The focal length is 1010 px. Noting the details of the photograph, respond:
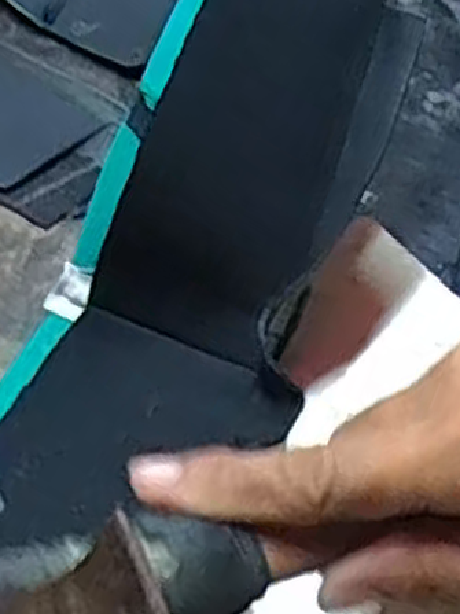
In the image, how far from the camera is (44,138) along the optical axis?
1.514ft

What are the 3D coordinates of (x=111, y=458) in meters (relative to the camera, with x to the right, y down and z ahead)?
(-0.038, 0.048, 0.338)

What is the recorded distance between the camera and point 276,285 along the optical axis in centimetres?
35.6

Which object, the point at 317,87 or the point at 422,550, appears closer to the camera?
the point at 422,550

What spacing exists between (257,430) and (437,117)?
0.208 m

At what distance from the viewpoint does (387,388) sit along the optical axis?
369 millimetres

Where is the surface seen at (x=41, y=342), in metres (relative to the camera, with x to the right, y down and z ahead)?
(-0.064, 0.012, 0.356)

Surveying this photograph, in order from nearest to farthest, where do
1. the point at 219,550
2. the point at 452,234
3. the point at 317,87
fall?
the point at 219,550
the point at 317,87
the point at 452,234

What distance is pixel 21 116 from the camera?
470 mm

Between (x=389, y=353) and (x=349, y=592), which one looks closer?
(x=349, y=592)

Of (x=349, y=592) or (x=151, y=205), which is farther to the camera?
(x=151, y=205)

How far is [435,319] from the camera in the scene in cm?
37.8

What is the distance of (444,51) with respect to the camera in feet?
1.645

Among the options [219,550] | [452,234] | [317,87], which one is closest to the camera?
[219,550]

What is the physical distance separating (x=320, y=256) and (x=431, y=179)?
0.379ft

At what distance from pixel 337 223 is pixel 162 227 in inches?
2.43

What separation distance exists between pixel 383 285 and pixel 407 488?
0.158 meters

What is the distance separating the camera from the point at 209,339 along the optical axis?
359 mm

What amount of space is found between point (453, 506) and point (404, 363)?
0.443ft

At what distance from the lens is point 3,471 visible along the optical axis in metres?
0.332

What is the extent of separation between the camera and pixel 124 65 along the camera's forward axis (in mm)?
493

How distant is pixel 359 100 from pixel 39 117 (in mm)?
180

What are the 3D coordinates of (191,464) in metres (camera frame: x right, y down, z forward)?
(-0.009, 0.039, 0.258)
